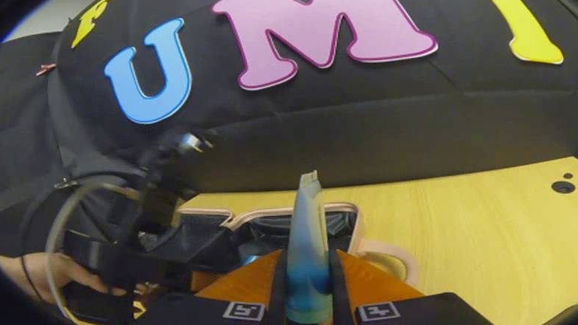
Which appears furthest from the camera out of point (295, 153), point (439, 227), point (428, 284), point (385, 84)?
point (295, 153)

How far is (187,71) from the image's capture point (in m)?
0.432

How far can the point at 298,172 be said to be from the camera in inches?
20.00

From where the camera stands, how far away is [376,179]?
17.74 inches

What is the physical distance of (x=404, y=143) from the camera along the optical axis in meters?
0.387

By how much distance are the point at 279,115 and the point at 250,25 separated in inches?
8.75

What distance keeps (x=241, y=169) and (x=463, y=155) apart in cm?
51.4

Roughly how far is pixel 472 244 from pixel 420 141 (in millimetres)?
246

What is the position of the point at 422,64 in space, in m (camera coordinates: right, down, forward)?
(0.221, -0.195, 0.291)

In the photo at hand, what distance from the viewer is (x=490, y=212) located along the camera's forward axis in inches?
8.87

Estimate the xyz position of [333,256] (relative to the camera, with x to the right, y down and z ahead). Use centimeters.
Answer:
(2.6, 6.5, 12.5)

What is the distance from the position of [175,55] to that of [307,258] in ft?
1.789

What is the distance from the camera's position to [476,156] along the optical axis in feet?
1.103

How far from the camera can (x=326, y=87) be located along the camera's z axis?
0.375m

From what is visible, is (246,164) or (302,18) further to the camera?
(246,164)

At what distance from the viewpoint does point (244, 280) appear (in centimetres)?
9.5

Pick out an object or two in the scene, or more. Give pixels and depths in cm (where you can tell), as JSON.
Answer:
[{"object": "wooden table", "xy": [498, 240]}, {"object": "blue tube", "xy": [306, 255], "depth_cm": 11.7}]

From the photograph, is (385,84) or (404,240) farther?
(385,84)
